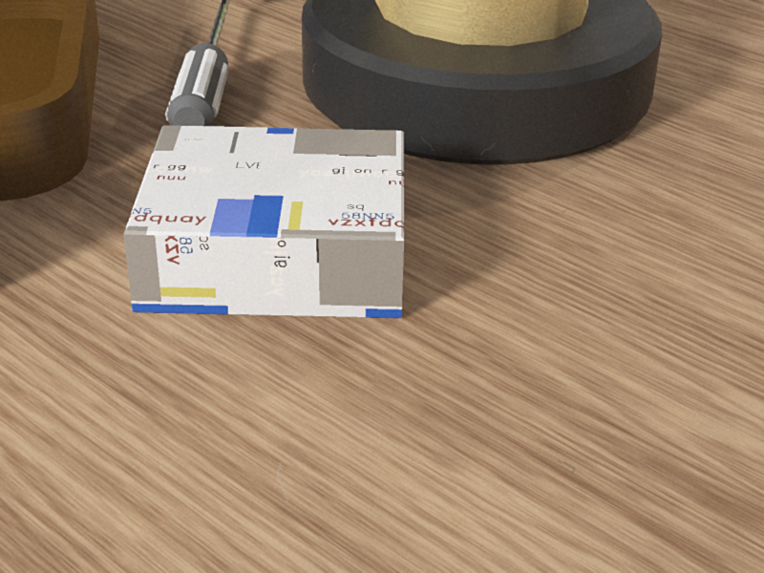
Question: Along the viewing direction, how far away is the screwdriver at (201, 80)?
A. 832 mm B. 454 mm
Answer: B. 454 mm

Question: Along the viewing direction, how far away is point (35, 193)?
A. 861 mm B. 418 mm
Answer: B. 418 mm

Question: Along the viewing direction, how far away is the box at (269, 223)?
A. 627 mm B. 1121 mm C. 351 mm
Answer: C. 351 mm

